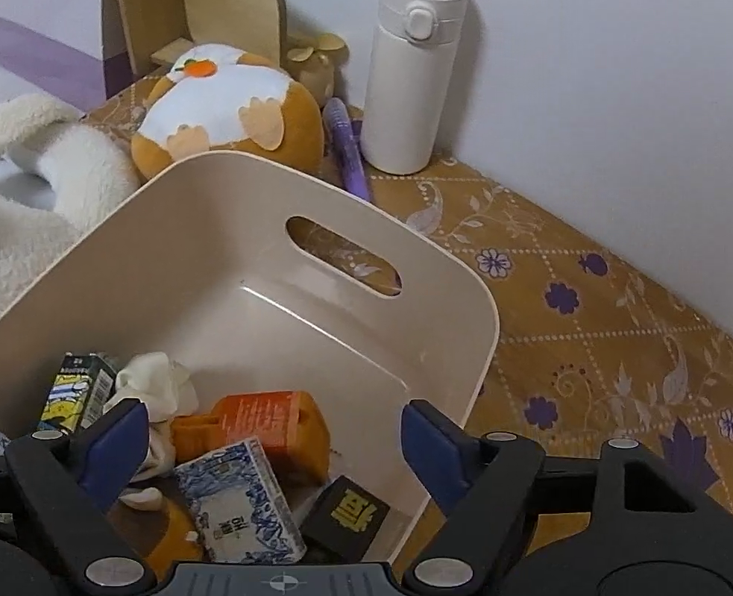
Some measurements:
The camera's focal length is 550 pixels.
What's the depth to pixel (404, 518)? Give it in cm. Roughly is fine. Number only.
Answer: 26
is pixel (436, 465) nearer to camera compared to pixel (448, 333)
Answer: yes
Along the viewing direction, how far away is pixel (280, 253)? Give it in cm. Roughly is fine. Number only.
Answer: 35
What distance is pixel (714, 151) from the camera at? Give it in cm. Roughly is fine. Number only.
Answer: 35
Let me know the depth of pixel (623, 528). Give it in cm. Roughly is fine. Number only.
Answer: 7
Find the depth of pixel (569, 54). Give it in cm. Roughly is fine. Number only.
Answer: 37
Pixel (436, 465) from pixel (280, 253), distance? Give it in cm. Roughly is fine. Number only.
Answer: 26
